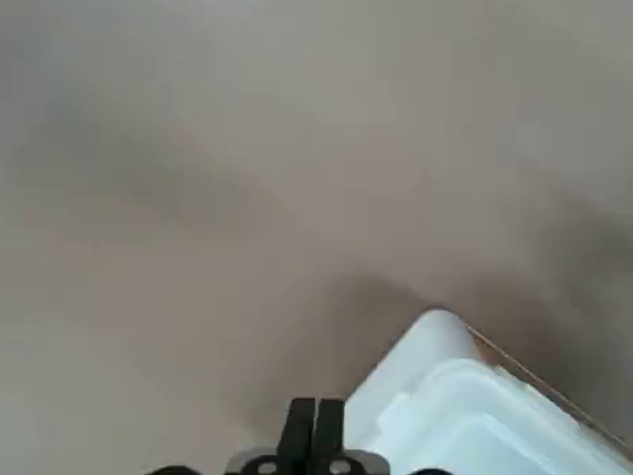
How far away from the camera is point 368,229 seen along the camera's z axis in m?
0.359

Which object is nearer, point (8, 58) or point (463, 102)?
point (463, 102)

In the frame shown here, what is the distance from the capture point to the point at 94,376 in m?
0.404

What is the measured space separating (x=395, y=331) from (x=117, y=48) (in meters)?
0.269

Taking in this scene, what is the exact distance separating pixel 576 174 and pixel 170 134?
0.274 metres

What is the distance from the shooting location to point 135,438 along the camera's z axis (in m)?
0.411

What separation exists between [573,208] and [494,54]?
0.115 m

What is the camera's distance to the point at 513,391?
249 mm

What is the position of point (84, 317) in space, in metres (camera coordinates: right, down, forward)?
(-0.172, 0.060, 0.395)

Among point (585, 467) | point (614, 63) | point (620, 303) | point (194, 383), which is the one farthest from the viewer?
point (194, 383)

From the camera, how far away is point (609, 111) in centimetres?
32.7

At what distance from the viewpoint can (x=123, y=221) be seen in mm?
376

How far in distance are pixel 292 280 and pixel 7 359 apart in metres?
0.233

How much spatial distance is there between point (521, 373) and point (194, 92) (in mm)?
294

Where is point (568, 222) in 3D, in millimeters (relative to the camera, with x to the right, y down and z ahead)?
(172, -10, 344)

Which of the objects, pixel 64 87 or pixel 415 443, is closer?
pixel 415 443

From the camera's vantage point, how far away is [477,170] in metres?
0.343

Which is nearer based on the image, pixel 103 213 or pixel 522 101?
pixel 522 101

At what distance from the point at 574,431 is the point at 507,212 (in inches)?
5.96

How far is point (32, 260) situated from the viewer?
38.9 cm

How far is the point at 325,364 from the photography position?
0.382 m

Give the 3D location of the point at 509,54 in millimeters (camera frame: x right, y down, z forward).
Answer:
(123, -117, 327)

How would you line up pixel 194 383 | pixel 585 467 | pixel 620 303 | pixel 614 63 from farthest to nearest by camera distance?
1. pixel 194 383
2. pixel 620 303
3. pixel 614 63
4. pixel 585 467
